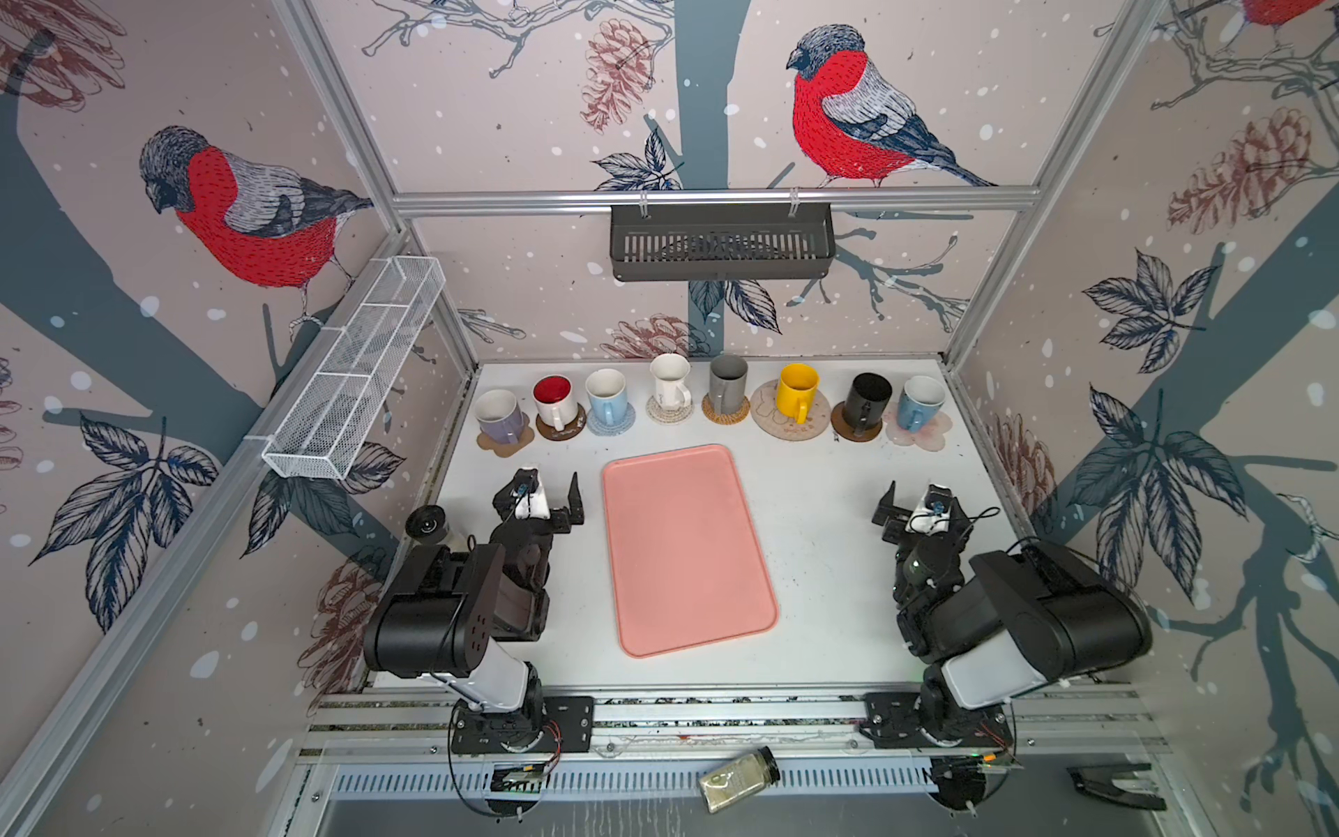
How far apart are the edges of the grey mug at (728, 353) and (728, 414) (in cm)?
13.0
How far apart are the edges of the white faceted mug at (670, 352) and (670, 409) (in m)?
0.122
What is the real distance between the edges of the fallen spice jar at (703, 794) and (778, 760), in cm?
10.7
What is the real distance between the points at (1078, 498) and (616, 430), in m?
0.861
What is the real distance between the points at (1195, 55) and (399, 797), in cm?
145.3
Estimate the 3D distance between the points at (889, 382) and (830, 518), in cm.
31.1
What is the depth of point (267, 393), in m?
0.695
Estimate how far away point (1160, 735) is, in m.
0.742
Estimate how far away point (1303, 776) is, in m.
0.561
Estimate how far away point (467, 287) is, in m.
1.117
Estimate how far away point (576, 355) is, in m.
1.274
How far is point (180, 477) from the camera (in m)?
0.574
